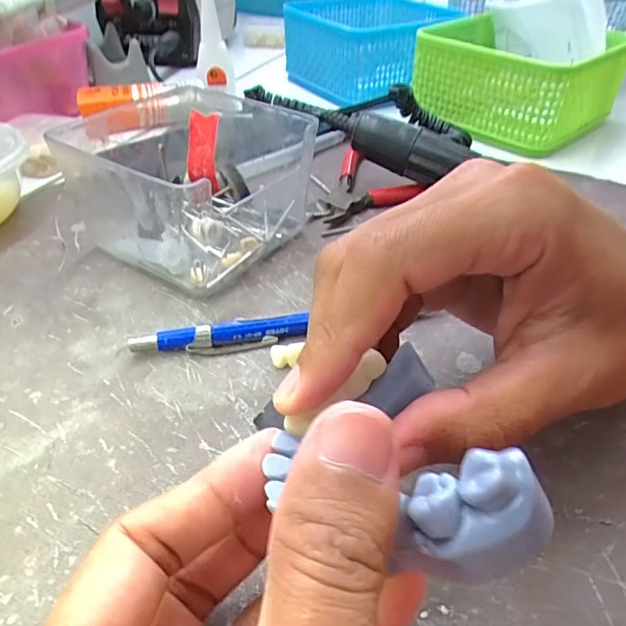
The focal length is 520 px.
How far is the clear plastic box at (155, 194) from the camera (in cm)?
27.3
